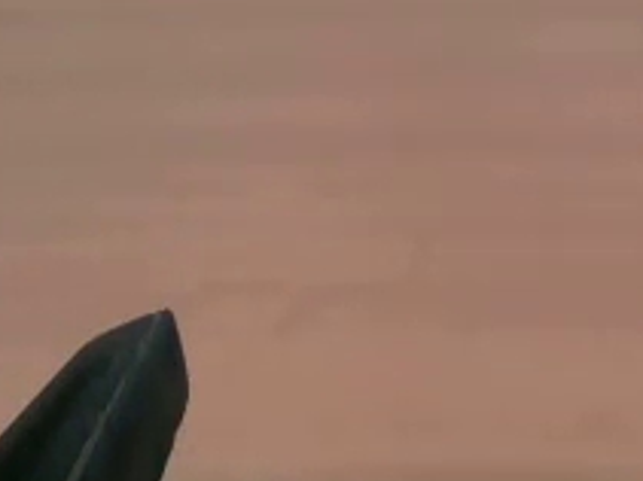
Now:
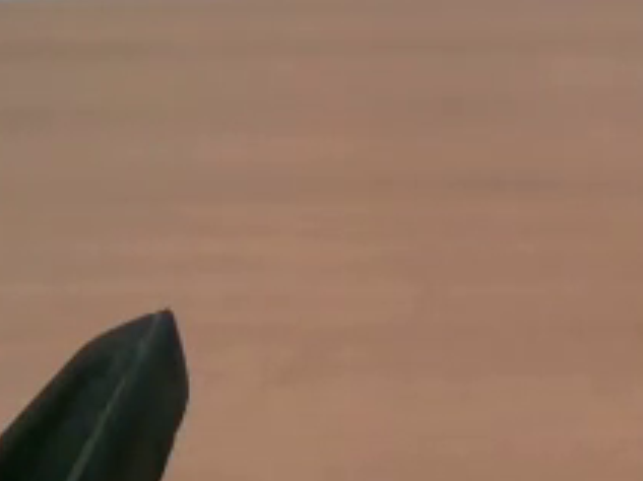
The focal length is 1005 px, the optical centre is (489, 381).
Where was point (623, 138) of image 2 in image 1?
[625, 102]
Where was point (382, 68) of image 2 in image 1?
[379, 34]
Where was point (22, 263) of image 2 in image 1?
[7, 223]
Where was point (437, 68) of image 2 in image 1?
[435, 34]
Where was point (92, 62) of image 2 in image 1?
[83, 28]
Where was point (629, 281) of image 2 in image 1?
[632, 241]
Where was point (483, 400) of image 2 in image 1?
[481, 358]
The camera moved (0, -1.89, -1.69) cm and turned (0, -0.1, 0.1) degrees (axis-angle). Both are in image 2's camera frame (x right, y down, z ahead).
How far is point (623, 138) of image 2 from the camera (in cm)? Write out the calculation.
In image 1: (625, 102)
Lens distortion: small
Corrected for the turn = (625, 102) rotated by (0, 0.1, -0.1) degrees = (626, 102)
Shift in y = 102 - 138 = -36 px
Pixels from centre = 102 - 381 = -279 px
Depth = (focal length * move down - pixels from centre * move ahead) / shift = (1005 * (-1.89) - (-279) * (-1.69)) / (-36) = (-1899.45 - 471.51) / (-36) = -2370.96 / (-36) = 65.9 cm
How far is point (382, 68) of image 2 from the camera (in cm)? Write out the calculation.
In image 1: (379, 34)
Lens distortion: small
Corrected for the turn = (379, 34) rotated by (0, 0.1, -0.1) degrees = (380, 34)
Shift in y = 34 - 68 = -34 px
Pixels from centre = 34 - 381 = -347 px
Depth = (focal length * move down - pixels from centre * move ahead) / shift = (1005 * (-1.89) - (-347) * (-1.69)) / (-34) = (-1899.45 - 586.43) / (-34) = -2485.88 / (-34) = 73.1 cm
